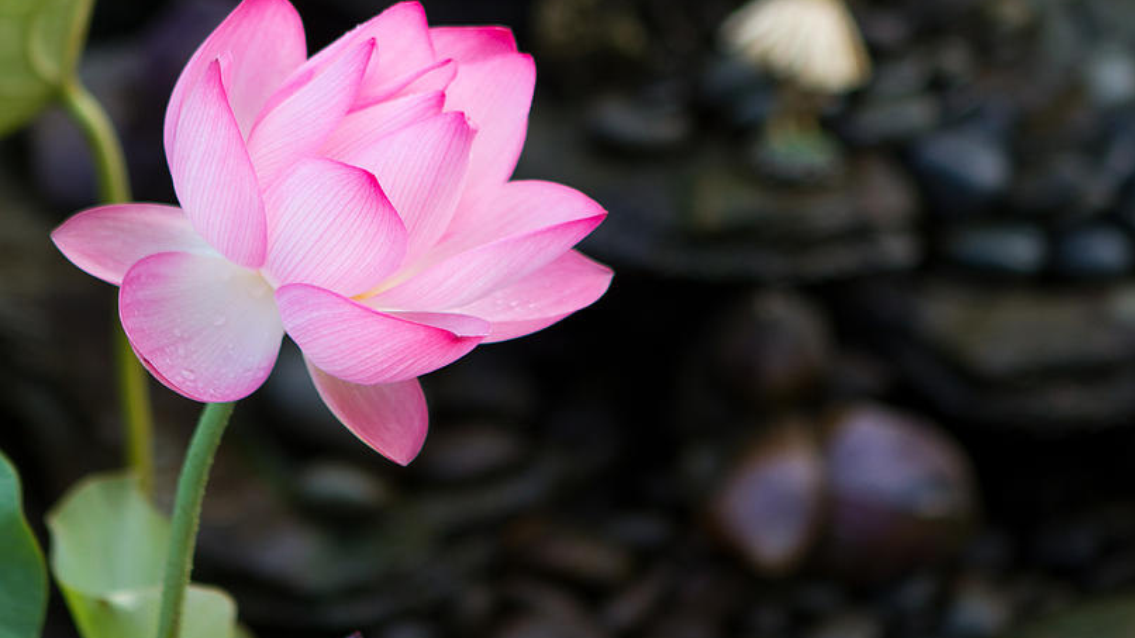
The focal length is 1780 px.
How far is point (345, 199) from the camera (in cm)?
50.0
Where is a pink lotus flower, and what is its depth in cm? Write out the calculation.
Position in the image: (344, 217)
Edges: (78, 264), (597, 204)
Size in pixels = √((597 − 78)² + (264 − 204)²) = 522 px
Real size ≈ 15.4 cm
Distance from the camera = focal length × real size ÷ size in pixels = 1780 × 15.4 ÷ 522 = 52.5 cm
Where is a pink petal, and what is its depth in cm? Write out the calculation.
Position in the image: (497, 244)
Edges: (376, 306), (585, 196)
Size in pixels = √((585 − 376)² + (306 − 196)²) = 236 px
Real size ≈ 7.0 cm
Distance from the camera = focal length × real size ÷ size in pixels = 1780 × 7.0 ÷ 236 = 52.8 cm
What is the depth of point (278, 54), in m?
0.561
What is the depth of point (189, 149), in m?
0.508
